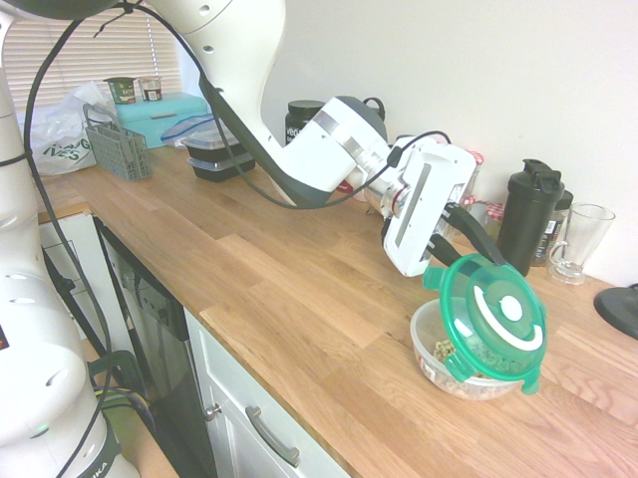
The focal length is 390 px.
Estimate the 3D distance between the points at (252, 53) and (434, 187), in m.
0.277
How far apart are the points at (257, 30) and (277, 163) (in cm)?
17.1
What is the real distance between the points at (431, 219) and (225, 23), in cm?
33.9
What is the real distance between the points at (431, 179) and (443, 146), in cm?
4.5
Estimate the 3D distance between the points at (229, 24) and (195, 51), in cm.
5.9
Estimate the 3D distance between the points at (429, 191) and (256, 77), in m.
0.263
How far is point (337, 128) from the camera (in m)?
0.533
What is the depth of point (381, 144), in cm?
58.4
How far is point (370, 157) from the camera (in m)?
0.583
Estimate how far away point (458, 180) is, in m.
0.513
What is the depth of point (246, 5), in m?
0.355
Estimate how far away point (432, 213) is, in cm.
52.4
